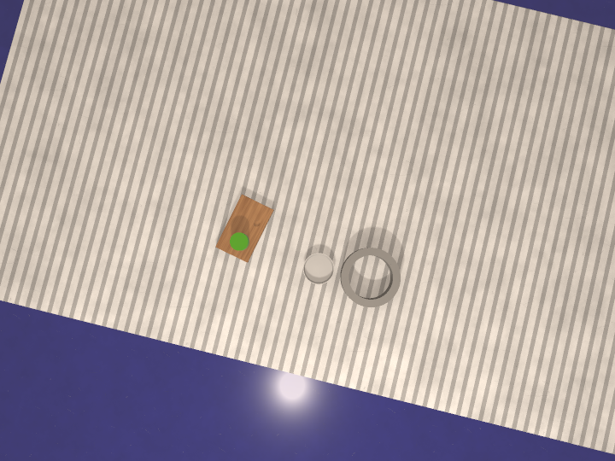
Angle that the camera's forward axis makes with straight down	3°
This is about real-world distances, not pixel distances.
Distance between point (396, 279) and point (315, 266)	5.6 inches
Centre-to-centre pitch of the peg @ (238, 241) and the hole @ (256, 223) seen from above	1.7 inches
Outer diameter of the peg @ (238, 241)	1.2 inches
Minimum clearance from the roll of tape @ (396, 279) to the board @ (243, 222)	6.0 inches
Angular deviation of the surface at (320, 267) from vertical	90°
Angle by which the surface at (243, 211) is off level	0°
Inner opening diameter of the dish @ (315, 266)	2.1 inches
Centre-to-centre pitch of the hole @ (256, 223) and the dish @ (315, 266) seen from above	5.3 inches
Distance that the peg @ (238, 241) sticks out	0.8 inches
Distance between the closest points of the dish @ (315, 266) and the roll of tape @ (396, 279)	0.5 inches
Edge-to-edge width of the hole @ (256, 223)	0.4 inches
